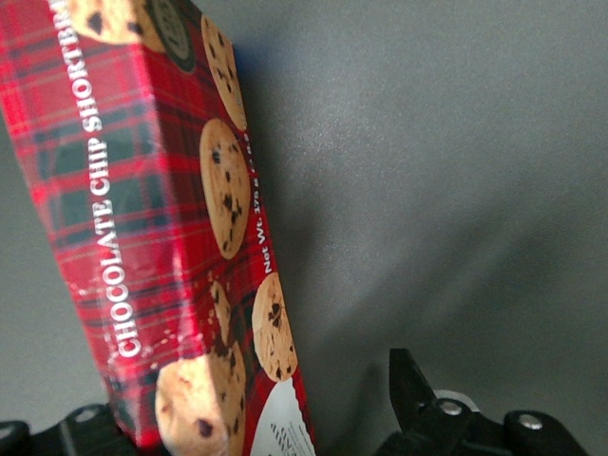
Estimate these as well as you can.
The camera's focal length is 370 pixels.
farther from lens, the tartan box at [162, 218] or the surface at [412, 261]: The surface at [412, 261]
